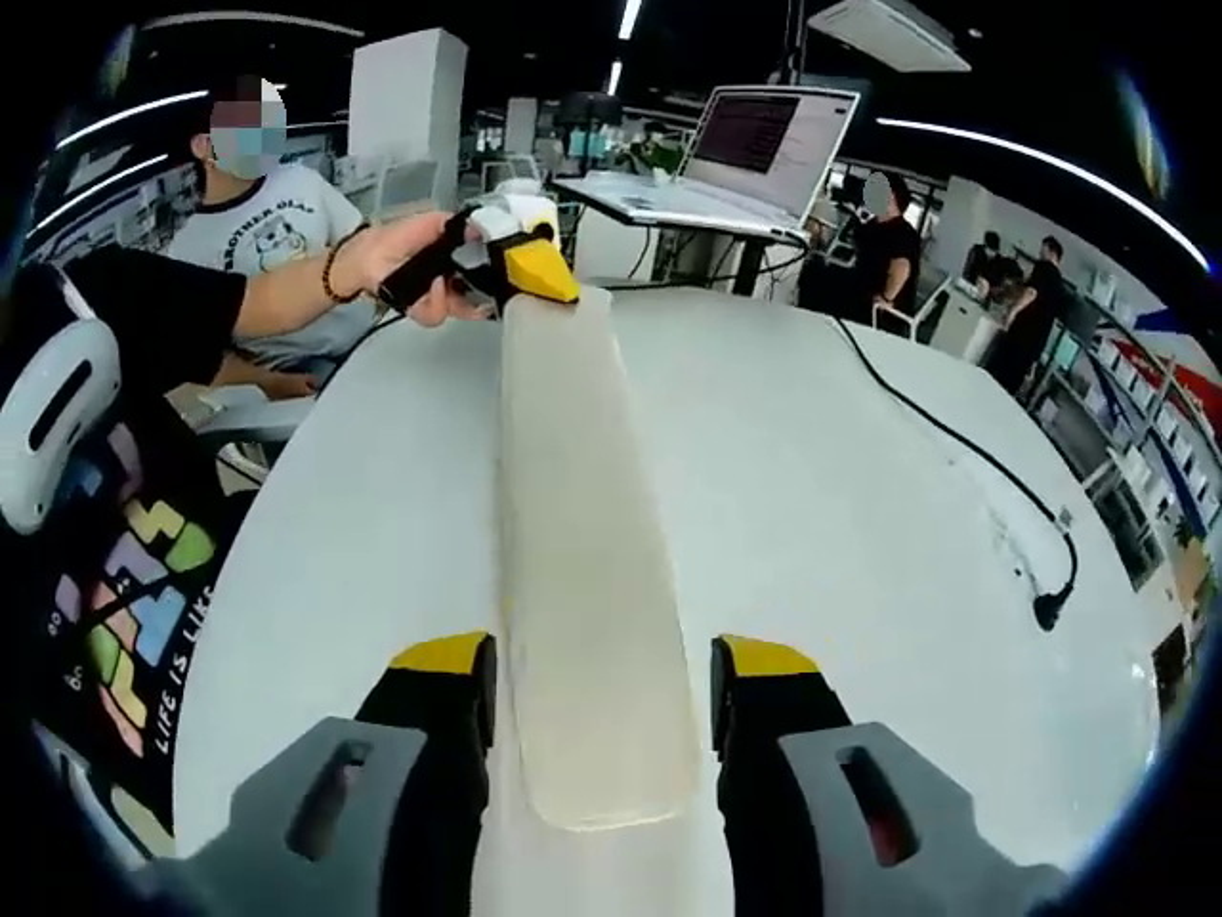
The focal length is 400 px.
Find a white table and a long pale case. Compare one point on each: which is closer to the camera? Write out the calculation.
White table: at (842, 537), depth ≈ 21.7 cm
Long pale case: at (585, 554), depth ≈ 11.3 cm
Comparison: 11.3 < 21.7
Closer: long pale case
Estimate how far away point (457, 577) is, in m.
0.173
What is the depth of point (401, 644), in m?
0.144
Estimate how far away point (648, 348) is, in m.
0.359
